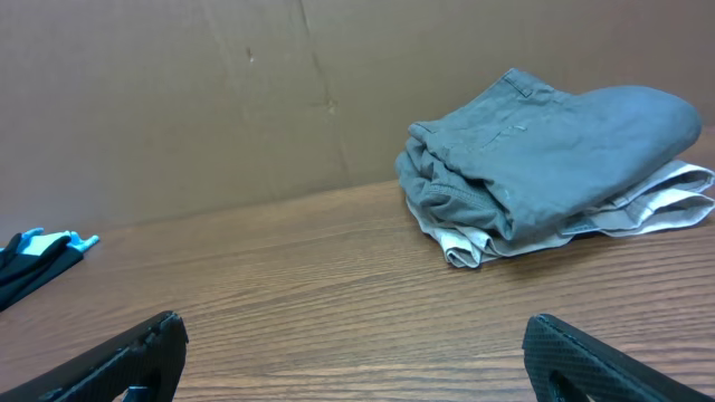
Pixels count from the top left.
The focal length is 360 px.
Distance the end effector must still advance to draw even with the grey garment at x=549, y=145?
0.315 m

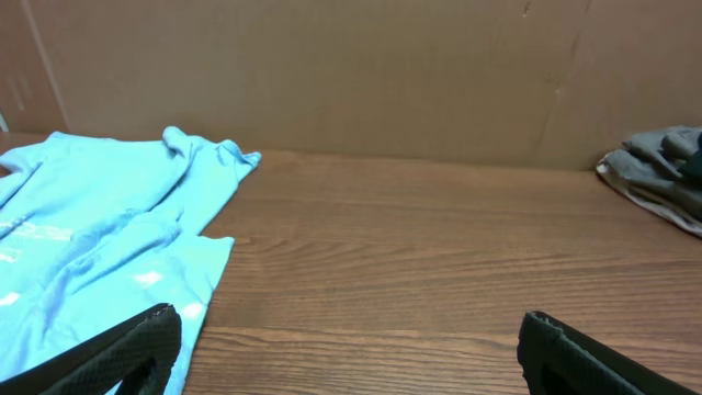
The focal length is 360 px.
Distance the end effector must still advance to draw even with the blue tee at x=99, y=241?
0.208 m

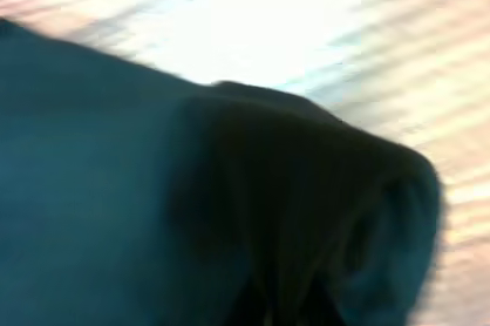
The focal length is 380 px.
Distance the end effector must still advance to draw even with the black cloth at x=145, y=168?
0.075 m

